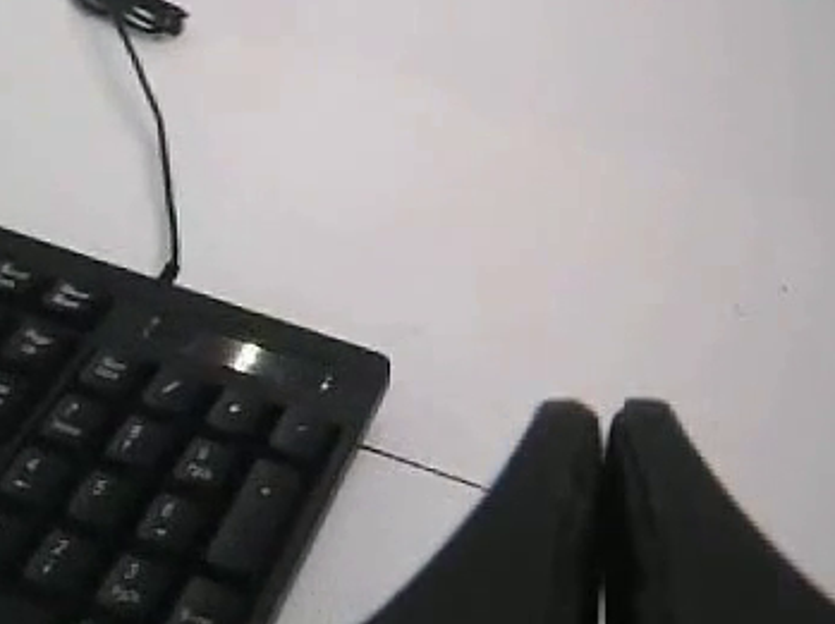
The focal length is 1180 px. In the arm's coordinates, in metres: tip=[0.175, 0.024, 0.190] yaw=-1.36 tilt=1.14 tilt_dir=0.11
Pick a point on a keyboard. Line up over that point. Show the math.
Keyboard: pixel (49, 496)
Spot straight below the gripper: below the picture
Offset right in the picture ≈ -0.098 m
Offset up in the picture ≈ 0.105 m
Picture right, in the arm's axes = (cos(yaw), sin(yaw)) = (cos(-1.36), sin(-1.36)) = (0.209, -0.978)
Picture up, in the arm's axes = (-sin(yaw), cos(yaw)) = (0.978, 0.209)
Move = offset right × picture right + offset up × picture up = -0.098 × (0.209, -0.978) + 0.105 × (0.978, 0.209) = (0.082, 0.118) m
Goal = tip + move = (0.175, 0.024) + (0.082, 0.118) = (0.257, 0.142) m
Distance to move = √(0.082² + 0.118²) = 0.144 m
Already lined up (within 0.02 m)? 0.144 ≥ 0.02, so no
